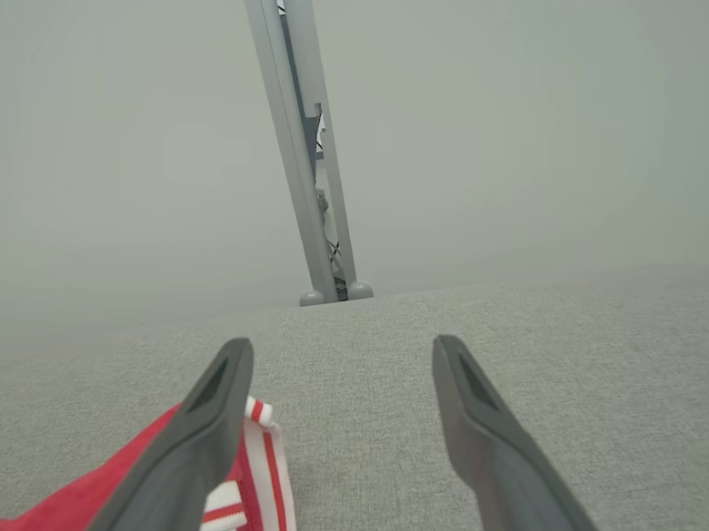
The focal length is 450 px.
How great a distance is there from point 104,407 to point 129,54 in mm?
465

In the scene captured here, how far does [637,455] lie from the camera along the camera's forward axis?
204mm

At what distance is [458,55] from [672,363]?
1.453 ft

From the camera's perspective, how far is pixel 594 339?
0.292 m

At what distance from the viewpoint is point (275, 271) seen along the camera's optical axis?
0.691m

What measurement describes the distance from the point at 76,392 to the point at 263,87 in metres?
0.429

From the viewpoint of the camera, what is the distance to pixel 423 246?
26.66 inches

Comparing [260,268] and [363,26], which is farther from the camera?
[260,268]

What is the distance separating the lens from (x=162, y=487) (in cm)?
6.4

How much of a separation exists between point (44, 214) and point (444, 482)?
0.691 metres

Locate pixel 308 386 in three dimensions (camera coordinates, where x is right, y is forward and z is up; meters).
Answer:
(-0.030, 0.281, -0.078)

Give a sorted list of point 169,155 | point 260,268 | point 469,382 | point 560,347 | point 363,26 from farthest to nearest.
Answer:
point 260,268, point 169,155, point 363,26, point 560,347, point 469,382

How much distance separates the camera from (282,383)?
28.7 centimetres

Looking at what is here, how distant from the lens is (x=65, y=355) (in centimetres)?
38.1

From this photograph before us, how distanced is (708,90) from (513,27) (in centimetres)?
25.9

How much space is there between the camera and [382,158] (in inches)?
24.66

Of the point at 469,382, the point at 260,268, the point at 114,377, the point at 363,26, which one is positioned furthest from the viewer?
the point at 260,268

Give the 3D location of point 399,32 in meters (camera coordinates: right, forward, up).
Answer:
(0.052, 0.565, 0.276)

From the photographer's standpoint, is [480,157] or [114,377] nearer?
[114,377]

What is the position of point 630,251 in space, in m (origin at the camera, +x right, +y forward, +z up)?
(0.401, 0.671, 0.019)

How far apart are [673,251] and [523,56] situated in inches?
14.20

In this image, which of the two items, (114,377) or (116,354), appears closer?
(114,377)

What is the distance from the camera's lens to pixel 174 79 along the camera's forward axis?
58.2cm
